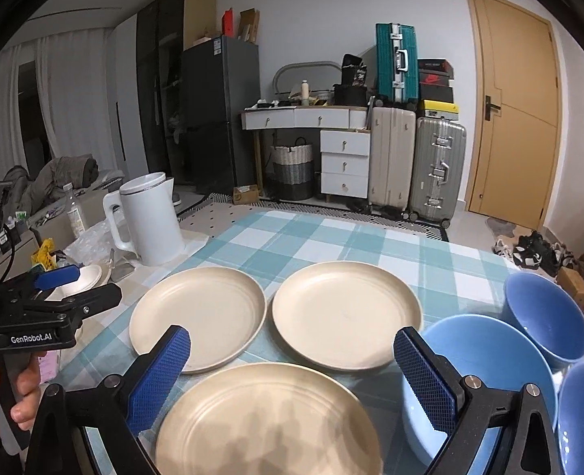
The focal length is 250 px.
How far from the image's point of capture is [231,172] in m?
2.283

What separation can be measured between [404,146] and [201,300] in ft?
5.604

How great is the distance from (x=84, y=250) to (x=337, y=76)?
2282mm

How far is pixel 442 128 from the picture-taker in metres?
1.377

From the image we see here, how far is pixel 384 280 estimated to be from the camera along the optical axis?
0.385m

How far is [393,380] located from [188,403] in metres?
0.239

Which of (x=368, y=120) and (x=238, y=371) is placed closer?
(x=238, y=371)

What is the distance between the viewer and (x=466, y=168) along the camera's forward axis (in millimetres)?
1875

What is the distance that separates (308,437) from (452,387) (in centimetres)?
20.0

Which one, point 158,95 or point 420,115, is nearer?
point 420,115

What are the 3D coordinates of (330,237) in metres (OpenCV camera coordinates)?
(0.085, 0.001, 0.552)

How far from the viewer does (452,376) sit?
6.0cm

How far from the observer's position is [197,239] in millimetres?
767

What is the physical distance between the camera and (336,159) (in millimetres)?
1867

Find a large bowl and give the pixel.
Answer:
(483, 376)

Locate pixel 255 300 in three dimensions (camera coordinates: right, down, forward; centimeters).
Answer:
(-5.5, 9.3, 36.1)

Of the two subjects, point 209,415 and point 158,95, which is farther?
point 158,95

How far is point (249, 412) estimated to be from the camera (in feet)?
0.695
